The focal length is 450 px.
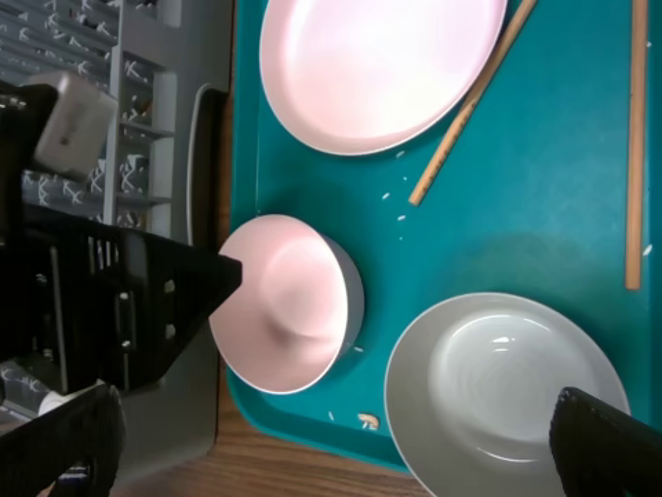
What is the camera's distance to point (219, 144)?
401 millimetres

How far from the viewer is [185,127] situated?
14.30 inches

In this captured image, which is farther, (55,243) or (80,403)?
(55,243)

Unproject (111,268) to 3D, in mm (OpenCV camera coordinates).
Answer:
(-93, 8, 190)

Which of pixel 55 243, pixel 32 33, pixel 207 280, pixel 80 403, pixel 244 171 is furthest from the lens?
pixel 32 33

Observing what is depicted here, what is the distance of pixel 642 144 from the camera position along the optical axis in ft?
0.763

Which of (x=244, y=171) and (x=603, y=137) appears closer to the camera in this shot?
(x=603, y=137)

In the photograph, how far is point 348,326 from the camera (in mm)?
275

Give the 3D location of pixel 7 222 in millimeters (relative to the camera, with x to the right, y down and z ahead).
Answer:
(-132, -10, 183)

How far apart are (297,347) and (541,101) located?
0.766ft

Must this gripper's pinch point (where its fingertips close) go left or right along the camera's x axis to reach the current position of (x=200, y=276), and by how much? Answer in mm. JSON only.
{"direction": "left", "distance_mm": 66}

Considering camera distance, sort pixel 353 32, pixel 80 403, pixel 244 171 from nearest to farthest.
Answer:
pixel 80 403
pixel 353 32
pixel 244 171

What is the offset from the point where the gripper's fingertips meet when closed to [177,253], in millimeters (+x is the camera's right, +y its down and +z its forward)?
(-70, -32, 108)

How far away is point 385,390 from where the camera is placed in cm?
25.5

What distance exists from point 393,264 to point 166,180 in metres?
0.190

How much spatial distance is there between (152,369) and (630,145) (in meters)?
0.265

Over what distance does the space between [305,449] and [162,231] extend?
203mm

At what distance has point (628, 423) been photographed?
7.4 centimetres

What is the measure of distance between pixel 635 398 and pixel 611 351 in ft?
0.084

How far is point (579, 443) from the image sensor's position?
0.275 feet

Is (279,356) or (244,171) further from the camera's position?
(244,171)

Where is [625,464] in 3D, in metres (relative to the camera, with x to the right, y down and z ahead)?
(0.047, 0.035, 0.071)

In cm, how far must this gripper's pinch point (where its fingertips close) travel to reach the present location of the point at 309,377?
21.1

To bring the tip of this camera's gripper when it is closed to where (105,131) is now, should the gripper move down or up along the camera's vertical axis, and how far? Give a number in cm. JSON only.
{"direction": "up", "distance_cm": 8.8}

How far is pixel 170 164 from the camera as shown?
0.354 metres

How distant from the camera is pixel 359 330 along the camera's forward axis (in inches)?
12.18
